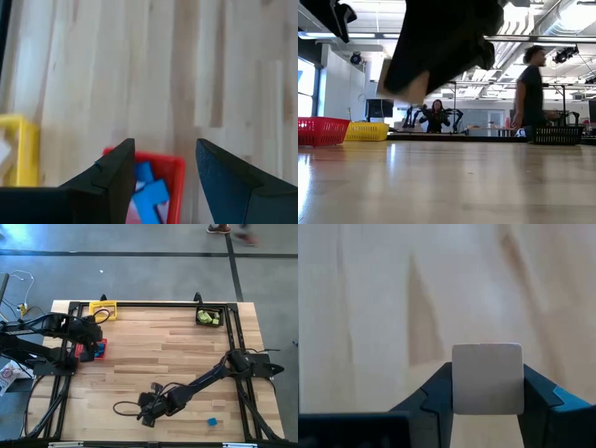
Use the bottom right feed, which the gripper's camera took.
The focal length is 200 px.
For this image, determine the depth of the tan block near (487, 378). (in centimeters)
8.3
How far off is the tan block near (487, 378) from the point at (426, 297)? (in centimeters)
12.2
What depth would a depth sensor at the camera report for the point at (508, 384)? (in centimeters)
8.1
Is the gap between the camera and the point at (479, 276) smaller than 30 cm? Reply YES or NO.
YES.
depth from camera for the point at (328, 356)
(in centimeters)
18.4
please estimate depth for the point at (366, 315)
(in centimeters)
19.0
